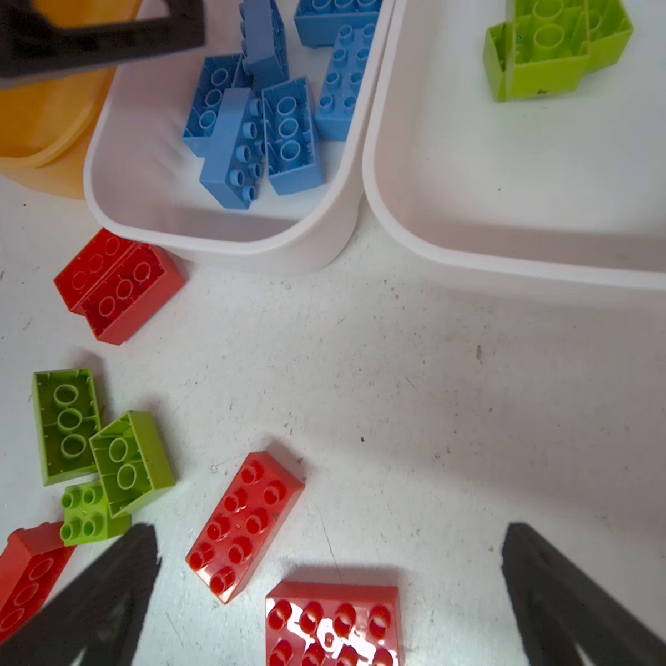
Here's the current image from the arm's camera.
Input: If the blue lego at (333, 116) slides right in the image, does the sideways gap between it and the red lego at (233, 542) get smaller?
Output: No
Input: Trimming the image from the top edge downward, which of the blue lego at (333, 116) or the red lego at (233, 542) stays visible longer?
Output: The red lego
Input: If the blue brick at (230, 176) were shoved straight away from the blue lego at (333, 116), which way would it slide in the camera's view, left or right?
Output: Left
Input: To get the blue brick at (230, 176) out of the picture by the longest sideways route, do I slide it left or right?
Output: Right
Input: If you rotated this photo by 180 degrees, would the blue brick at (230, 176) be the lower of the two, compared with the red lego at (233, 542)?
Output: Yes
